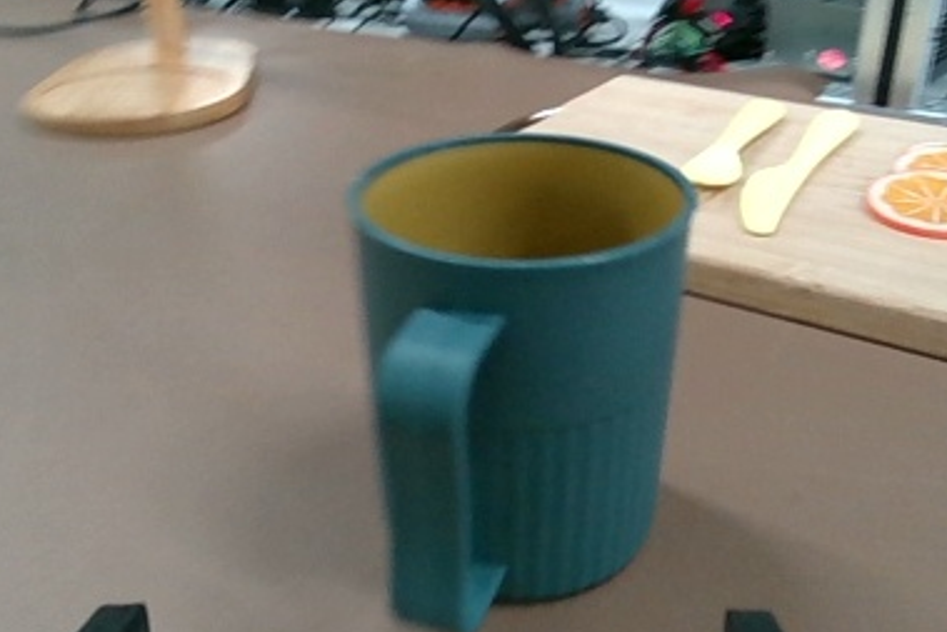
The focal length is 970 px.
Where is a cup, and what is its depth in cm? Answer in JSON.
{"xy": [525, 363], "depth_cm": 20.4}
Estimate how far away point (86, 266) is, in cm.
41.4
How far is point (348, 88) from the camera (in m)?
0.67
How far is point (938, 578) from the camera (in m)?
0.25
